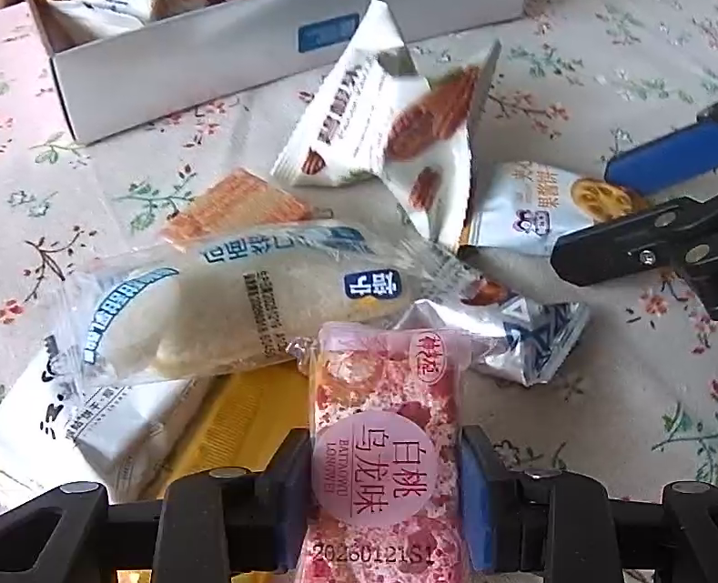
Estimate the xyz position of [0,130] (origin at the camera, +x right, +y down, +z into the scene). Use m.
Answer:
(-0.173, -0.076, 0.288)

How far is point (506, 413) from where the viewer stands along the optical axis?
0.642 feet

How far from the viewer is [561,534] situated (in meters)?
0.082

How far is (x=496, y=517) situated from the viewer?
0.100m

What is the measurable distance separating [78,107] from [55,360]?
5.05 inches

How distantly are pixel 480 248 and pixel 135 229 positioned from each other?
127 mm

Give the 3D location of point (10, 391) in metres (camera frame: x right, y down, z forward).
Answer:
(-0.113, 0.033, 0.199)

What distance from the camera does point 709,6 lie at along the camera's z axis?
403 millimetres

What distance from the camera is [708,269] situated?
0.151 metres

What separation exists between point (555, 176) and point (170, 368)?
0.149 m

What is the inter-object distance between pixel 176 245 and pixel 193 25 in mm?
110

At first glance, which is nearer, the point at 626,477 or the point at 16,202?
the point at 626,477

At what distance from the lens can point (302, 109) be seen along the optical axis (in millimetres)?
293

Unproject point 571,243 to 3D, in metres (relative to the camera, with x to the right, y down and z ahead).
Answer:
(0.066, -0.015, 0.205)

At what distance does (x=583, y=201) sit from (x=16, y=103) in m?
0.270

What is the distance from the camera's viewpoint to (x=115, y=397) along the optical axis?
0.177 meters

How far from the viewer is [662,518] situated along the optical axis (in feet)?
0.290

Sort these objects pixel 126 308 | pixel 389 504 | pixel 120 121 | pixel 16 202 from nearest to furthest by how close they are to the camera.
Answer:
pixel 389 504, pixel 126 308, pixel 16 202, pixel 120 121

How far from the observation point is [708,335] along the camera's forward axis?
0.690 ft

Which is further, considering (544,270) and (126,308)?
(544,270)

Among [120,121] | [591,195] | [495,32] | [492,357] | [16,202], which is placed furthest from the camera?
[495,32]

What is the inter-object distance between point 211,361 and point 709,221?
5.38 inches

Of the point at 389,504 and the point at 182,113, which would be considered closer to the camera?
the point at 389,504
